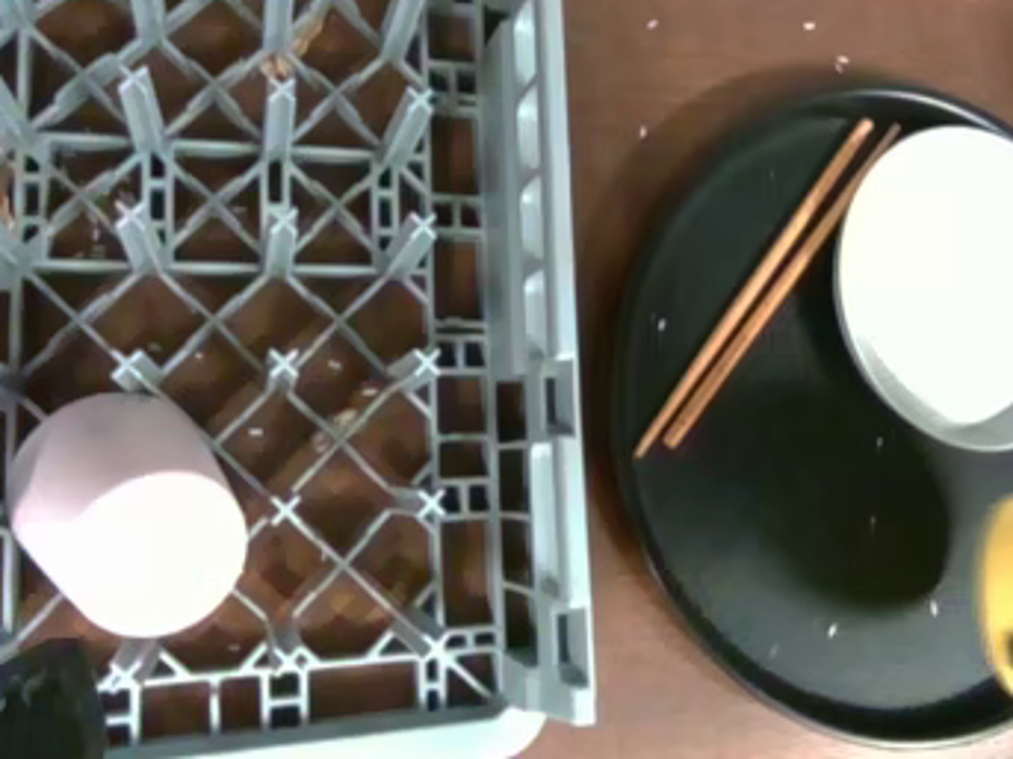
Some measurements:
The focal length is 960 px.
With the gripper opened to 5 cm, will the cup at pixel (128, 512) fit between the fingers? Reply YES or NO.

NO.

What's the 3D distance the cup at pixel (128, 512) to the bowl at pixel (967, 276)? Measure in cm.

46.3 cm or so.

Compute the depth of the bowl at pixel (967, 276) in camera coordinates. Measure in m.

I'd estimate 0.563 m.

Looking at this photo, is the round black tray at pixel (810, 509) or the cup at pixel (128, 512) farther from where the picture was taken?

I think the round black tray.

